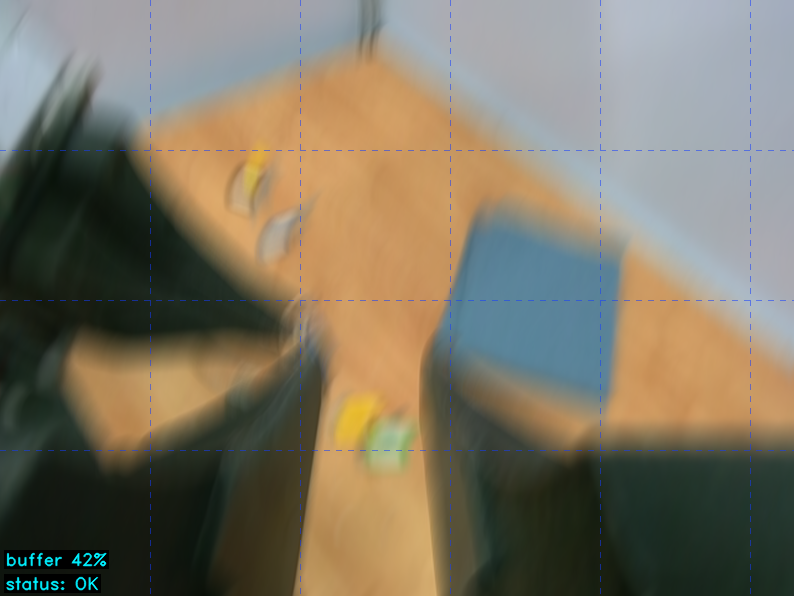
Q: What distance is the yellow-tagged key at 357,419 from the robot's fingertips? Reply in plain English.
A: 384 mm away.
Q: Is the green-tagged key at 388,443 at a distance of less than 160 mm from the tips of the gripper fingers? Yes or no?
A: No
